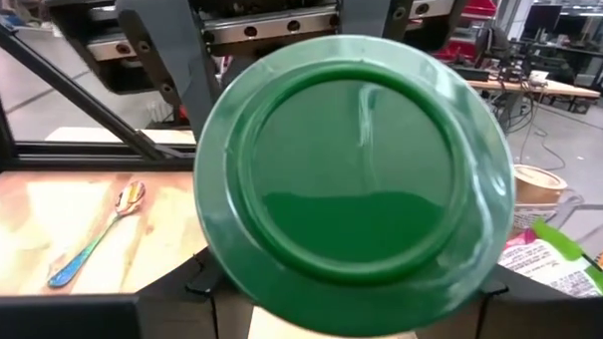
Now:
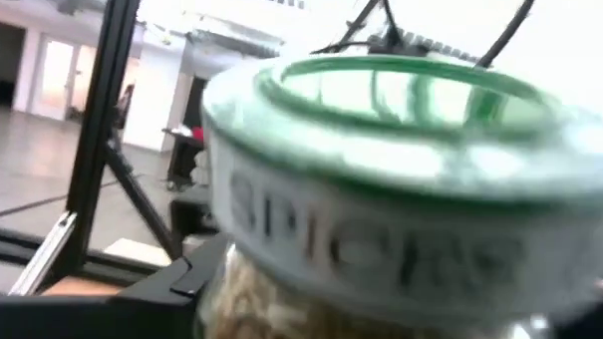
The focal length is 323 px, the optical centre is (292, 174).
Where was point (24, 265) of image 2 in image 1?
out of view
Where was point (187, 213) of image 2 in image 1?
moved
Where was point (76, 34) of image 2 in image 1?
out of view
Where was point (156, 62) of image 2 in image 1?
out of view
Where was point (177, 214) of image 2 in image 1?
moved
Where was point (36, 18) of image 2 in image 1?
out of view
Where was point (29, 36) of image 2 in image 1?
out of view
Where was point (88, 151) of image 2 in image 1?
out of view
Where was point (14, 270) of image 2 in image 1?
out of view
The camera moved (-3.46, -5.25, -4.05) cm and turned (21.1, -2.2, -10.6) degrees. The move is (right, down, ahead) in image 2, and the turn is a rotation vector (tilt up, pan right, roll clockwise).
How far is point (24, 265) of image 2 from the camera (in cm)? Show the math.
In image 1: out of view, so can't triangulate
Depth ≈ 51.5 cm
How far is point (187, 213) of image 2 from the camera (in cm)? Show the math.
In image 1: it moved, so can't triangulate
Depth ≈ 16.0 cm
